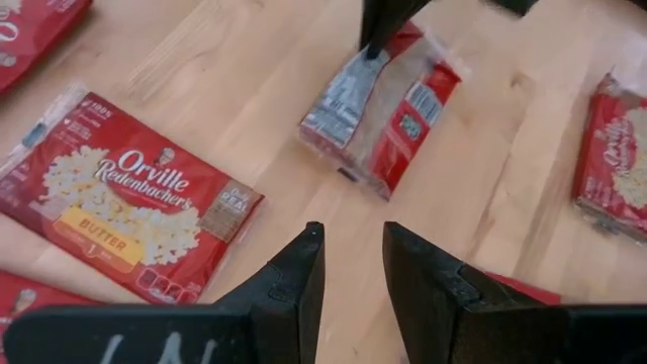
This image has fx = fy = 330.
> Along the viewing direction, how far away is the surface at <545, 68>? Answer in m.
Approximately 0.361 meters.
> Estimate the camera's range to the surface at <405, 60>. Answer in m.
Approximately 0.299 meters.
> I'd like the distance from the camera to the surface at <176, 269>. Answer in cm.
Approximately 22.9 centimeters.
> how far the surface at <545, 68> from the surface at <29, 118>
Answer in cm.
Approximately 49.2 centimeters.
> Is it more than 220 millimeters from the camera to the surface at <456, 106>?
Yes.
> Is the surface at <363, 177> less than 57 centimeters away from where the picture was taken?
Yes.
